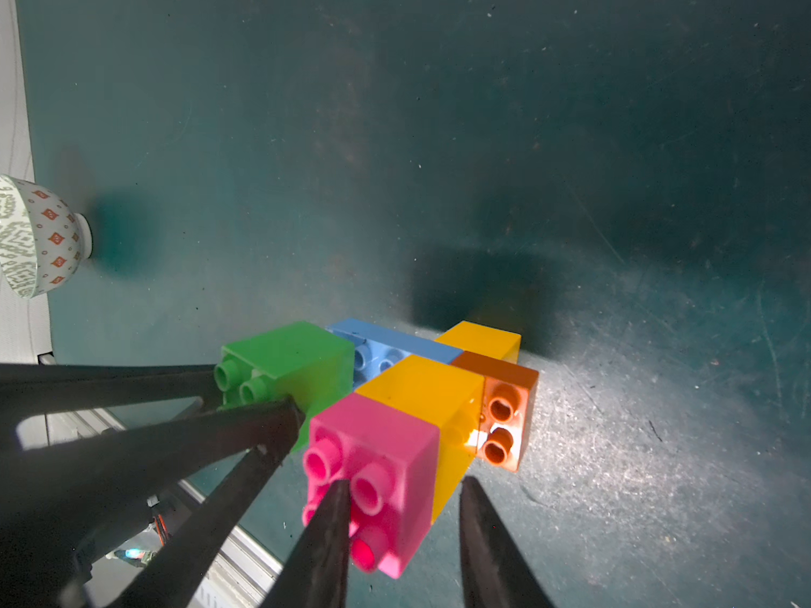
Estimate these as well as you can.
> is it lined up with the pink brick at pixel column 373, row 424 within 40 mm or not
yep
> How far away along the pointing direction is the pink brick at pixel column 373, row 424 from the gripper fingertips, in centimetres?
1.1 cm in the pointing direction.
